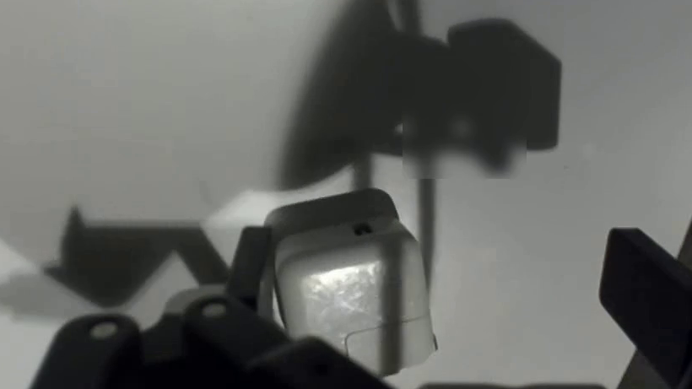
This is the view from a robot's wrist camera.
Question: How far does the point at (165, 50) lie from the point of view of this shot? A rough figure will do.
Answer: In camera coordinates, the point at (165, 50) has a depth of 19 cm.

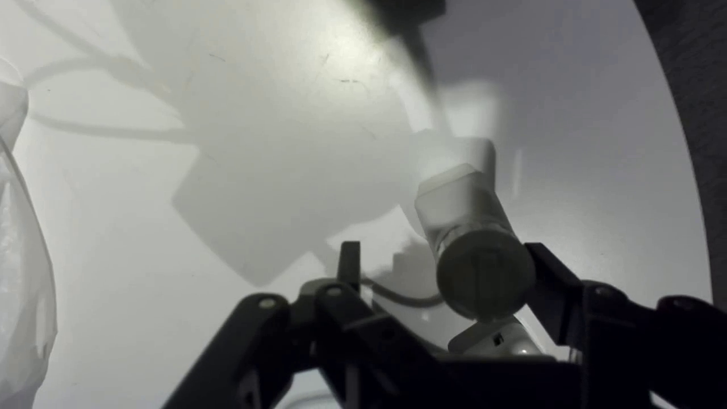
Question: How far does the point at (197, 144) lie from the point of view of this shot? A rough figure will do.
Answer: In camera coordinates, the point at (197, 144) has a depth of 26 cm.

